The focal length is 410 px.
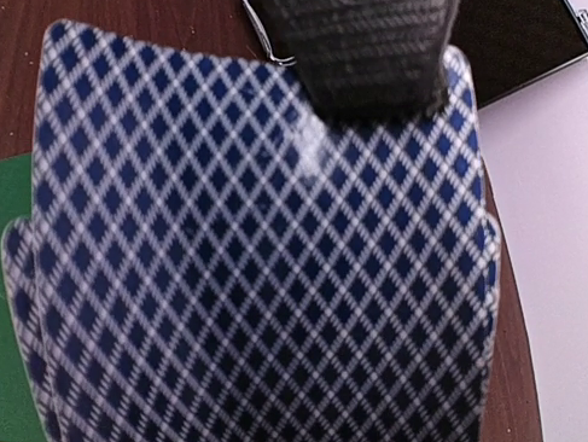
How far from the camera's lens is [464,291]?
4.9cm

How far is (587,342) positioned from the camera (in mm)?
444

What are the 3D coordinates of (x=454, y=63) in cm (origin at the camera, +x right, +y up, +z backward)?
(2.3, 2.2, -5.2)

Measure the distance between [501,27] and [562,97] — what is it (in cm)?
12.8

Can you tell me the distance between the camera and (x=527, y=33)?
1.397 feet

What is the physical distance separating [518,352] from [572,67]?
1.300ft

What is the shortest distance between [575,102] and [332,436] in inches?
22.41

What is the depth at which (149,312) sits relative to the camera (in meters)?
0.047

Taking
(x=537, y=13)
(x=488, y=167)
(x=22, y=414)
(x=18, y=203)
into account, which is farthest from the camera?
(x=488, y=167)

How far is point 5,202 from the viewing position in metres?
0.222

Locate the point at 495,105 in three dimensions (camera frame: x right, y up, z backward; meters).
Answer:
(0.300, 0.169, -0.542)

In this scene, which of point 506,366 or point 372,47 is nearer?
point 372,47

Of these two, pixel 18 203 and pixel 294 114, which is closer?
pixel 294 114

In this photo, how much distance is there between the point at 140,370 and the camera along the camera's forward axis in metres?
0.047

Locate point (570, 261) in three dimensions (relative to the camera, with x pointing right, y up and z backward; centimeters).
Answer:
(37.3, -5.9, -46.7)

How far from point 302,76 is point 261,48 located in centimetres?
36.3

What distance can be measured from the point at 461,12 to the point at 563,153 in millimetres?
234

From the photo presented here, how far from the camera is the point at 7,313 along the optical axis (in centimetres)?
20.8

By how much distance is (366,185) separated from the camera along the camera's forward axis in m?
0.052

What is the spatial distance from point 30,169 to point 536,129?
1.920 ft

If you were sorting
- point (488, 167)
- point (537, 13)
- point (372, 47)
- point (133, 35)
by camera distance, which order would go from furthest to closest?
point (488, 167) → point (537, 13) → point (133, 35) → point (372, 47)

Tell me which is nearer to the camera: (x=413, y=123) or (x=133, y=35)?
(x=413, y=123)

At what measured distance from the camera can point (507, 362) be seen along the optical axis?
467mm
